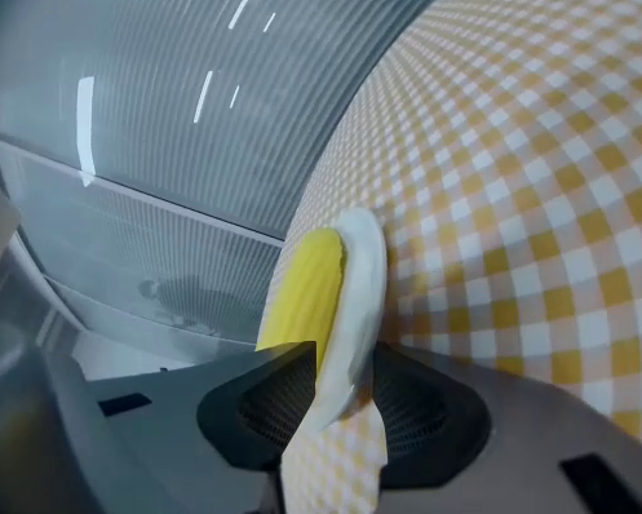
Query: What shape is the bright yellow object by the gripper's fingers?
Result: It is long with a rounded end.
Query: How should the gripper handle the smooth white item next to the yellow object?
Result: Grip it gently but steadily so it doesn't slip or get damaged.
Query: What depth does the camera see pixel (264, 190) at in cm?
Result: Approx. 54.9 centimetres.
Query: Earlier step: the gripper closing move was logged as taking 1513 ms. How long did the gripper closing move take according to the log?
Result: 1513 ms
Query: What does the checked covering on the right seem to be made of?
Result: Woven fabric
